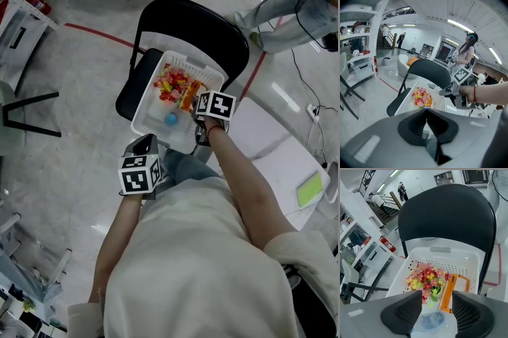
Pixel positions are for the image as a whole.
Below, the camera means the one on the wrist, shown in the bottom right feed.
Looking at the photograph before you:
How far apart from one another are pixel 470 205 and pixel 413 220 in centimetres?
22.9

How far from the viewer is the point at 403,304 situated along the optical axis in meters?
0.062

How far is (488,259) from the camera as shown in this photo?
163 millimetres

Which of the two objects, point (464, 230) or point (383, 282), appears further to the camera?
point (383, 282)

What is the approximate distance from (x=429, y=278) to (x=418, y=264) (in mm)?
87

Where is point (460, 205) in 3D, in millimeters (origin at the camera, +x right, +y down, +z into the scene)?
(97, -141, 163)

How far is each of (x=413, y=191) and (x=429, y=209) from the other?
15.736 feet

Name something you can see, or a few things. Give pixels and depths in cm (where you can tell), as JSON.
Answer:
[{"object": "flowers", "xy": [424, 276], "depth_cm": 24.9}, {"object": "person", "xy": [507, 170]}, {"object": "bottle", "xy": [431, 320]}]

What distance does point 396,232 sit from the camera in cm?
201.1

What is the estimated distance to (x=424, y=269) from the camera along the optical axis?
0.860ft

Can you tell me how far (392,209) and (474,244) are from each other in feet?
16.222

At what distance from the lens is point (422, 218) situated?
27.0cm

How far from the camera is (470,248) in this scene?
851 mm

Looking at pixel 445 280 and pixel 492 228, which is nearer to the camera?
pixel 492 228

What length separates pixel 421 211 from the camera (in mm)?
257

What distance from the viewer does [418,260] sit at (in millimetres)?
332

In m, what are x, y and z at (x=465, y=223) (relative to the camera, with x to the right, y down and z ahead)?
(0.116, -0.092, 0.175)

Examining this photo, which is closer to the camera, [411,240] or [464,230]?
[464,230]
